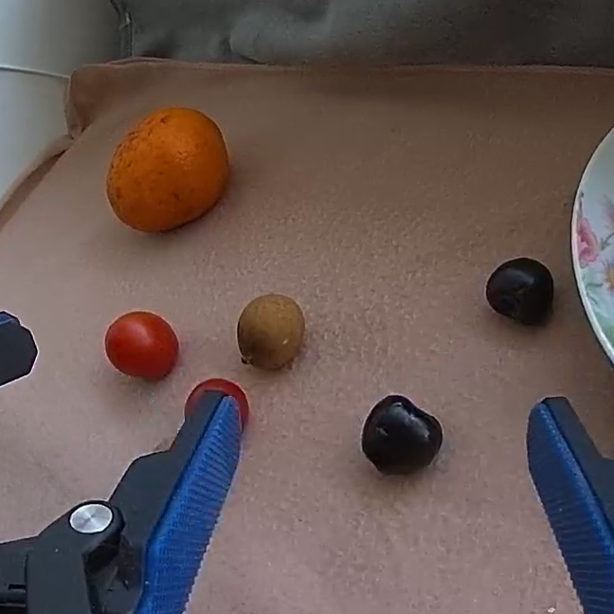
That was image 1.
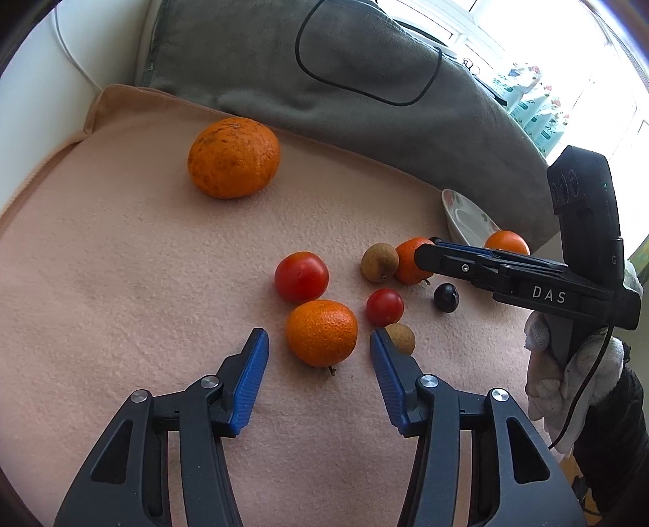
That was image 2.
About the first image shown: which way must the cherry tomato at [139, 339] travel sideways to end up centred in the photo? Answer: right
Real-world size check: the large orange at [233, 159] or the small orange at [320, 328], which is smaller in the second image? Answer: small orange
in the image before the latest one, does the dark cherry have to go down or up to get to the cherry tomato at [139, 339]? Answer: up
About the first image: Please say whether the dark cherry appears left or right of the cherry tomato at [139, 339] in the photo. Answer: right
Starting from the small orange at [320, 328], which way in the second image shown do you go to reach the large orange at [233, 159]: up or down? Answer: up
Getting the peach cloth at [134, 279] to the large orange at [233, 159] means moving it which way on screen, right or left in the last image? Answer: right
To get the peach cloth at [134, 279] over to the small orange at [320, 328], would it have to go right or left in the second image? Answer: right
